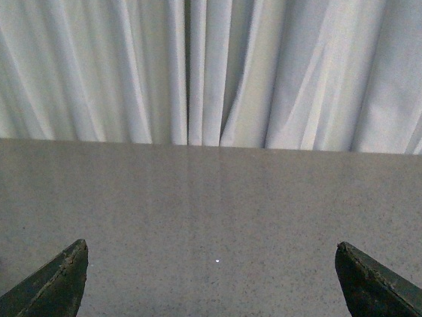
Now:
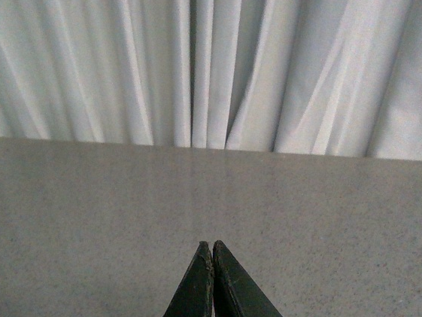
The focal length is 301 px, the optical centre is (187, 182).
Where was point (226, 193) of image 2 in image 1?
[221, 184]
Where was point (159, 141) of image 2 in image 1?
[157, 140]
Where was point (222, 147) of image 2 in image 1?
[216, 144]
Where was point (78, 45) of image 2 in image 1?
[81, 50]
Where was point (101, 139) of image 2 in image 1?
[103, 139]
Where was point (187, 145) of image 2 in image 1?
[184, 143]
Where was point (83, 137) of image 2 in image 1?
[86, 137]
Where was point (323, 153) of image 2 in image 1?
[311, 148]
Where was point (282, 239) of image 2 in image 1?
[271, 223]
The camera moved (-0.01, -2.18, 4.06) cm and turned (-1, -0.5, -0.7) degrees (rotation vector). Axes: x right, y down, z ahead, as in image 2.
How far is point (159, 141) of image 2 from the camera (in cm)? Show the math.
Match in image 1: (157, 140)
Lens distortion: small
With the camera's turn undone = (157, 140) rotated by (1, 0.5, 0.7) degrees = (160, 134)
Parallax in y = 134 - 141 = -7 px, too small to triangulate
Depth ≈ 67.0 cm
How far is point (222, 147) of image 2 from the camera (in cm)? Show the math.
Match in image 1: (216, 144)
Lens distortion: small
With the camera's turn undone = (216, 144) rotated by (1, 0.5, 0.7) degrees = (219, 139)
Parallax in y = 139 - 147 = -8 px, too small to triangulate
Depth ≈ 62.1 cm
